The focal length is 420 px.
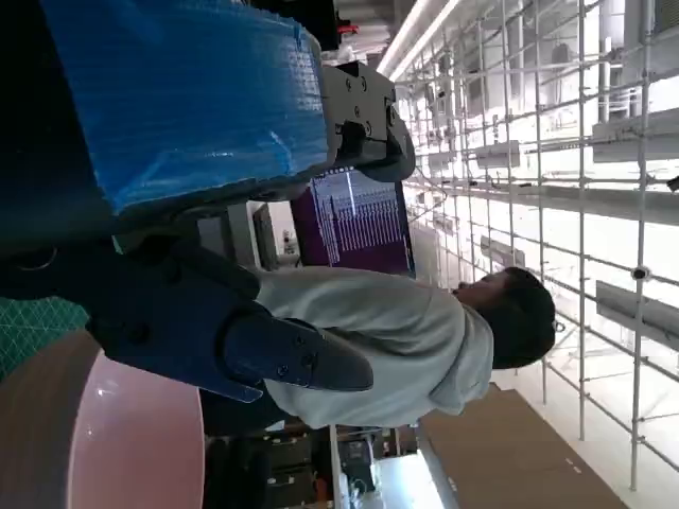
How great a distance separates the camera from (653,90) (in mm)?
2509

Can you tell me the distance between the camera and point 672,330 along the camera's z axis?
8.638 ft

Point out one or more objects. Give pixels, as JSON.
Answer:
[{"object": "pink bowl", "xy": [126, 445]}]

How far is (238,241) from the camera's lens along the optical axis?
111.3 centimetres
